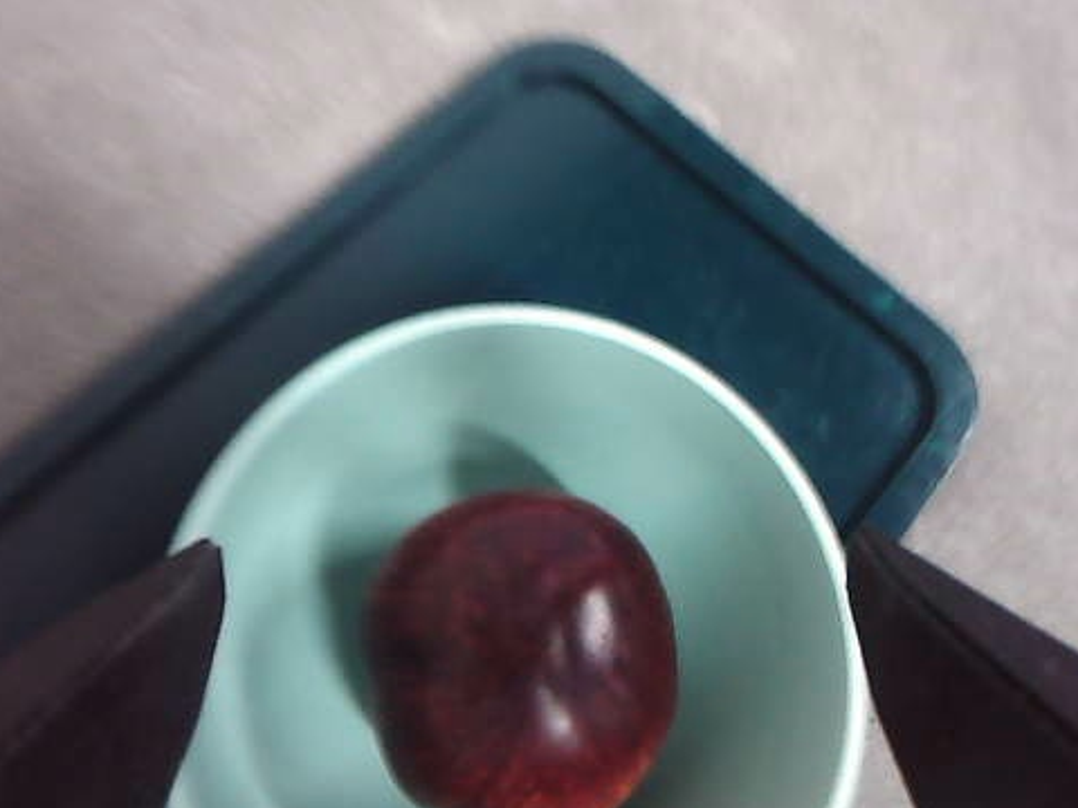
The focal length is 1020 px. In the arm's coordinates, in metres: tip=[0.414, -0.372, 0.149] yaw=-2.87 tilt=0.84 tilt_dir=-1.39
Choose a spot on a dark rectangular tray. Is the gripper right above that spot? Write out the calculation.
Dark rectangular tray: pixel (661, 248)
Where the gripper would land: (512, 644)
Offset right in the picture ≈ 0.043 m
Offset up in the picture ≈ 0.114 m
Picture right, in the arm's axes = (cos(yaw), sin(yaw)) = (cos(-2.87), sin(-2.87)) = (-0.963, -0.268)
Picture up, in the arm's axes = (-sin(yaw), cos(yaw)) = (0.268, -0.963)
Move = offset right · picture right + offset up · picture up = 0.043 · (-0.963, -0.268) + 0.114 · (0.268, -0.963) = (-0.011, -0.121) m
Goal = tip + move = (0.414, -0.372) + (-0.011, -0.121) = (0.403, -0.493) m
Distance to move = √((-0.011)² + (-0.121)²) = 0.121 m
Lined up (within 0.02 m)? 0.121 ≥ 0.02, so no
